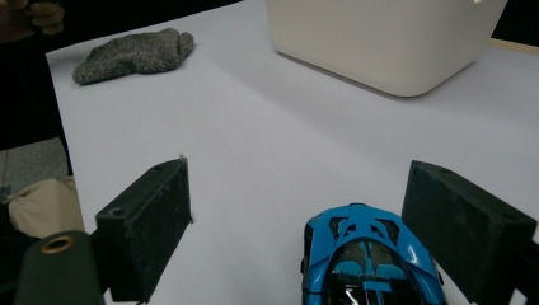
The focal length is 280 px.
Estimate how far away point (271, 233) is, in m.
0.184
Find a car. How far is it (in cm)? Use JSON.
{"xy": [369, 264], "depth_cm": 13.5}
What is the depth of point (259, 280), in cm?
16.1
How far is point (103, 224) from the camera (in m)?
0.062
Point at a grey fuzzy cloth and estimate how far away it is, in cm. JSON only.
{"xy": [149, 54], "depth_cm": 40.9}
